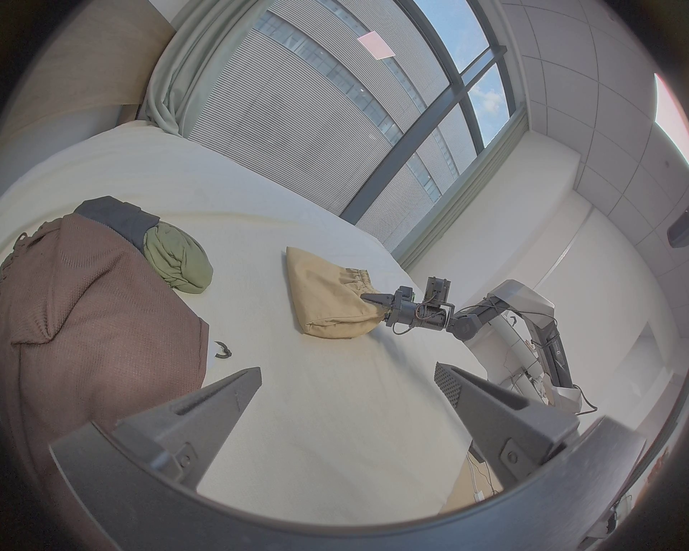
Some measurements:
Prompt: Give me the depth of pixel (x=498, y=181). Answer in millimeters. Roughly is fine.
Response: 1655 millimetres

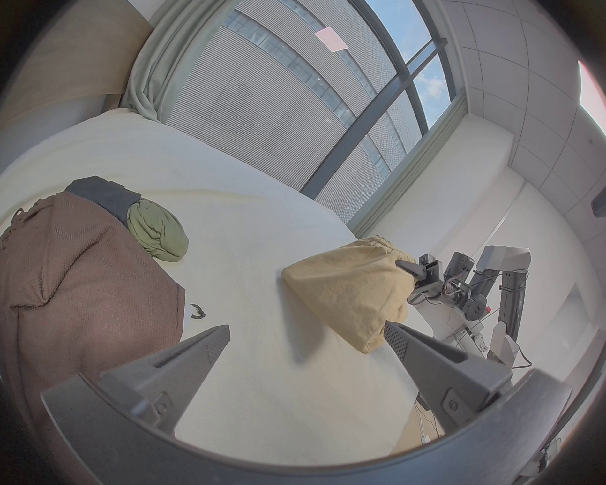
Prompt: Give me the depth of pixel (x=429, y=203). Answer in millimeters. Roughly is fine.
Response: 1739 millimetres

